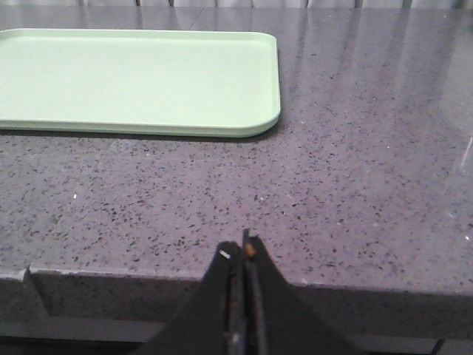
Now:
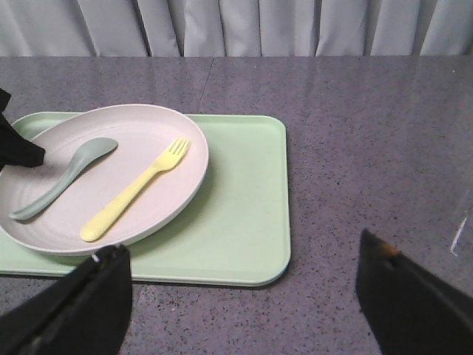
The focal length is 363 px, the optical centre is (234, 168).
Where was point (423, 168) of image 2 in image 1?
[420, 69]
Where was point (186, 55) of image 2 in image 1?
[176, 5]
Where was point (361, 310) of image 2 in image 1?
[358, 155]
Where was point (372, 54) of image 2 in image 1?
[364, 7]
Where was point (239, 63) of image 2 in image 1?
[229, 11]
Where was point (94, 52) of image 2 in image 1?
[81, 3]
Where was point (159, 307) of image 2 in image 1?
[131, 153]
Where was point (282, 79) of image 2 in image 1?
[274, 19]
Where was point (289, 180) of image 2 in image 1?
[279, 76]
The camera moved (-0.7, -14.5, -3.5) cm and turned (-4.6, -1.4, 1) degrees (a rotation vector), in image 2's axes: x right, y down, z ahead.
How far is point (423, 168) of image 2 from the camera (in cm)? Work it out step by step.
In image 1: (420, 69)
Lens distortion: small
Corrected for the turn = (420, 69) rotated by (4.6, 1.4, -1) degrees = (434, 32)
Disparity in y = 32 - 168 = -136 px
Pixels from centre = 32 - 168 = -136 px
Depth = (focal length · move down - pixels from centre · move ahead) / disparity = (363 · (-14.5) - (-136) · (-3.5)) / (-136) = (-5263.5 - 476) / (-136) = -5739.5 / (-136) = 42.2 cm
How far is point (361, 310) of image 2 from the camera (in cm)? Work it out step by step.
In image 1: (358, 155)
Lens distortion: small
Corrected for the turn = (358, 155) rotated by (4.6, 1.4, -1) degrees = (368, 123)
Disparity in y = 123 - 310 = -187 px
Pixels from centre = 123 - 168 = -45 px
Depth = (focal length · move down - pixels from centre · move ahead) / disparity = (363 · (-14.5) - (-45) · (-3.5)) / (-187) = (-5263.5 - 157.5) / (-187) = -5421 / (-187) = 29.0 cm
